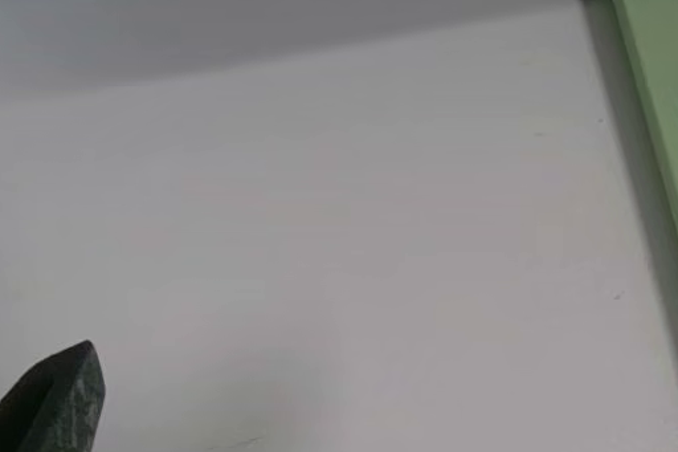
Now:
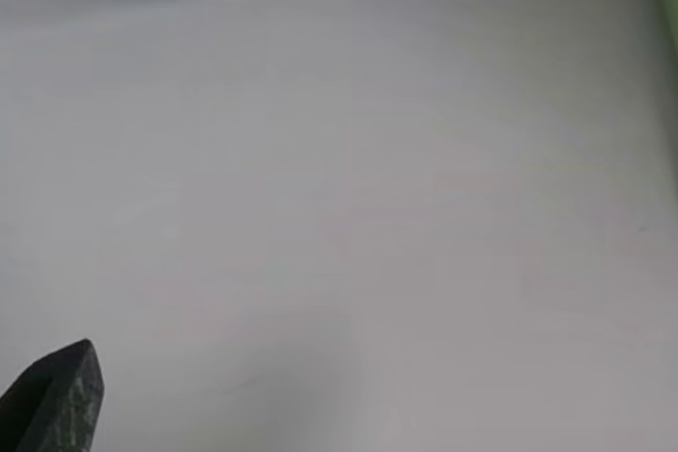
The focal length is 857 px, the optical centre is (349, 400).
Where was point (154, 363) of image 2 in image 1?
[147, 382]
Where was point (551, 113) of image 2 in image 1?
[531, 164]
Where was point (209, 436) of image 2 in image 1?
out of view
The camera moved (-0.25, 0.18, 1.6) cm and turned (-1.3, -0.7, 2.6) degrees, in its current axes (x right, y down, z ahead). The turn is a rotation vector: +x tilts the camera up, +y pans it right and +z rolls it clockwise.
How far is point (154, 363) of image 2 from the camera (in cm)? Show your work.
In image 1: (147, 382)
Lens distortion: small
With the camera's turn undone = (147, 382) rotated by (1.3, 0.7, -2.6) degrees = (157, 372)
Parallax in y = 372 − 363 = 9 px, too small to triangulate
Depth by eye ≈ 25.6 cm
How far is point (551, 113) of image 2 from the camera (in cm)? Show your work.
In image 1: (531, 164)
Lens distortion: small
With the camera's turn undone = (531, 164) rotated by (1.3, 0.7, -2.6) degrees = (532, 134)
Parallax in y = 134 − 113 = 21 px
Pixels from centre = 134 − 400 = -266 px
Depth = (focal length × move down − pixels from centre × move ahead) / parallax = (857 × 0.18 − (-266) × 1.6) / 21 = (154.26 − (-425.6)) / 21 = 579.86 / 21 = 27.6 cm
